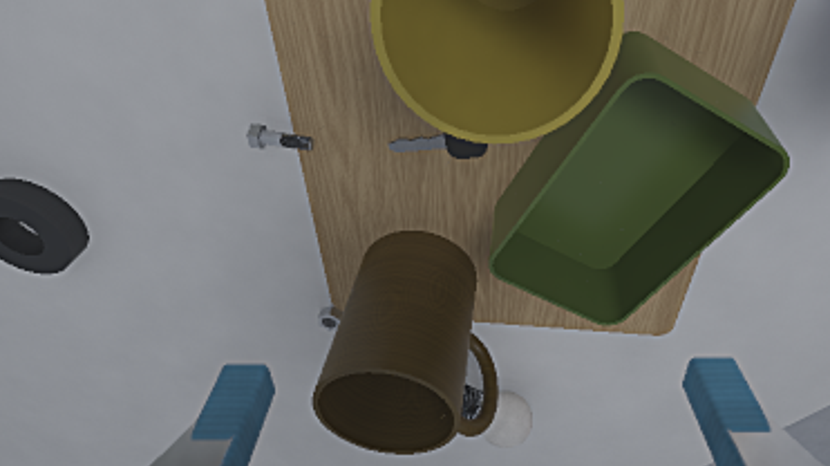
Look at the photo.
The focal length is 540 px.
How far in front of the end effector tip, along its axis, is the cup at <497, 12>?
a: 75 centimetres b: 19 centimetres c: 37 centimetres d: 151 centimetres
b

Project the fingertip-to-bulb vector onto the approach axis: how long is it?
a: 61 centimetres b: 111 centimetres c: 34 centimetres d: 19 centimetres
d

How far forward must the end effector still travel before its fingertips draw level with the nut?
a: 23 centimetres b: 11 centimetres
a

